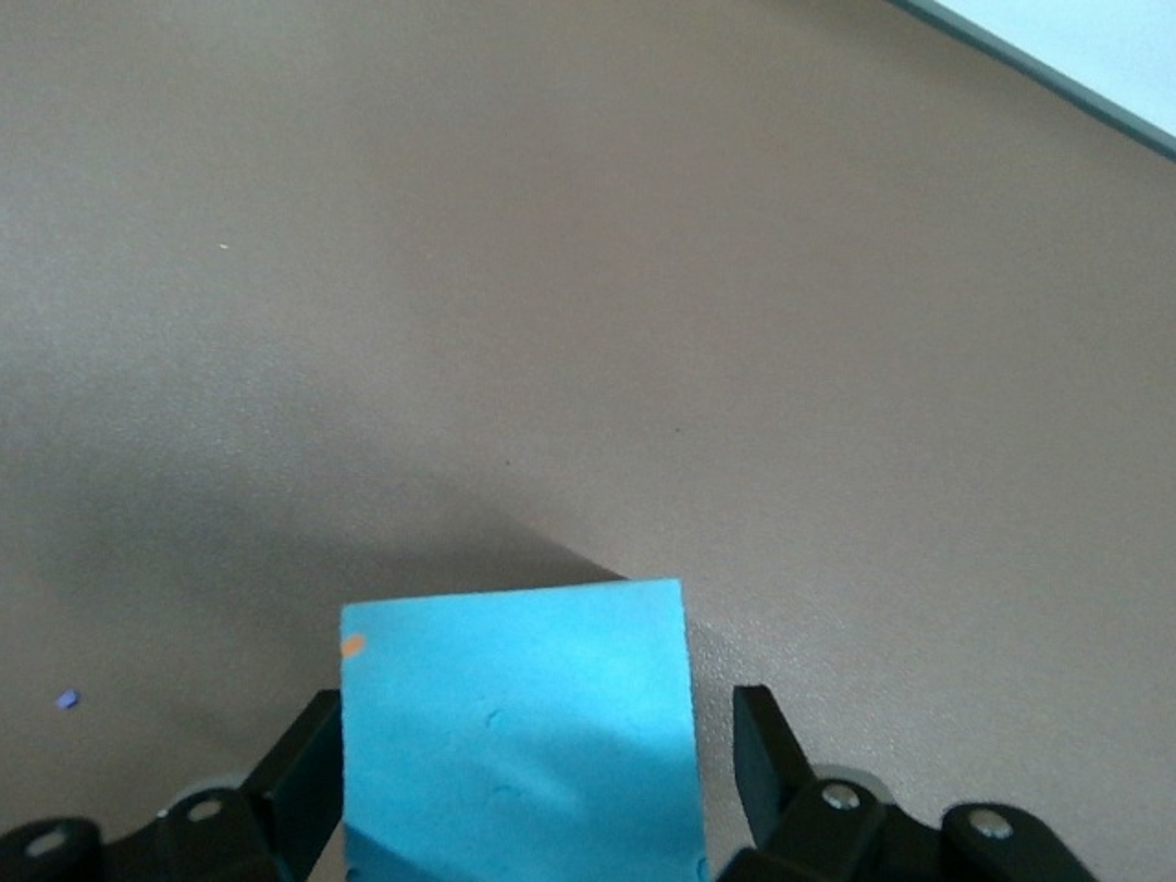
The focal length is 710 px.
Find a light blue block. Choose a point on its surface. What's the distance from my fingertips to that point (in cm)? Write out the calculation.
Where the fingertips would meet: pixel (545, 702), depth ≈ 16.4 cm
Light blue block: pixel (520, 721), depth ≈ 12.5 cm
Forward = object depth − fingertip depth = 12.5 − 16.4 = -3.9 cm
Right of the fingertips ≈ -0.2 cm
Down from the fingertips ≈ -1.1 cm
Total distance = √(forward² + right² + down²) = √((-3.9)² + (-0.2)² + (-1.1)²) = 4.1 cm
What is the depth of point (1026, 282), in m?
0.218
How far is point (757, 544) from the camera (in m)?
0.193
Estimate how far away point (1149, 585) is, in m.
0.201
